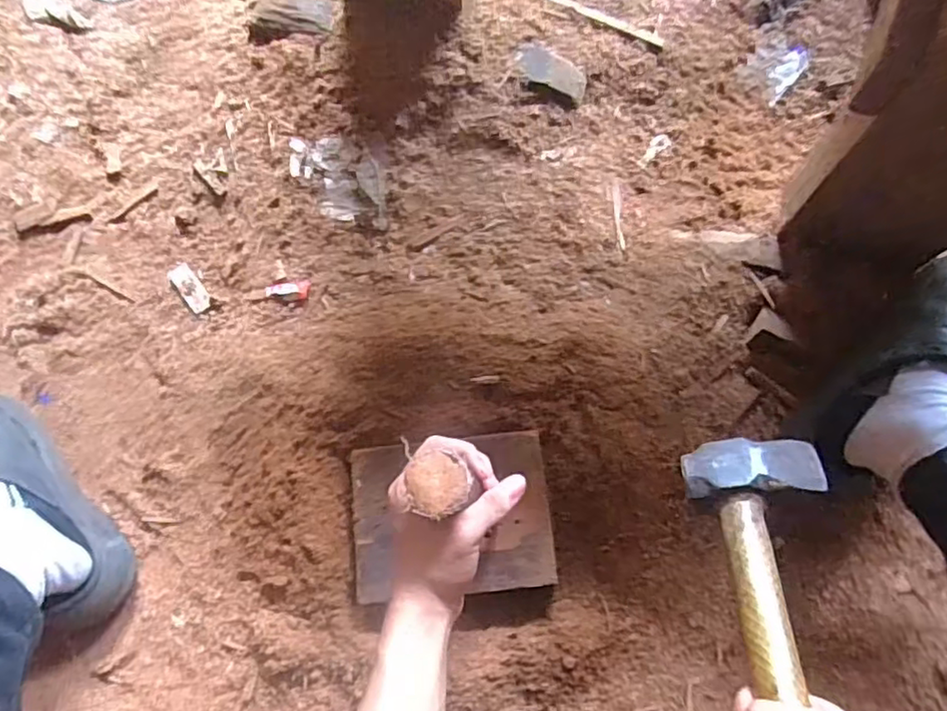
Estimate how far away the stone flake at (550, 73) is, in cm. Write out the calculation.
Opposite edges: (515, 54), (586, 88)
Actual span ≈ 8.7 cm
Apparent span = √((586 − 515)² + (88 − 54)²) = 79 px
Focal length ≈ 640 px
Distance from the camera = focal length × actual span / apparent span = 640 × 8.7 / 79 = 70.5 cm
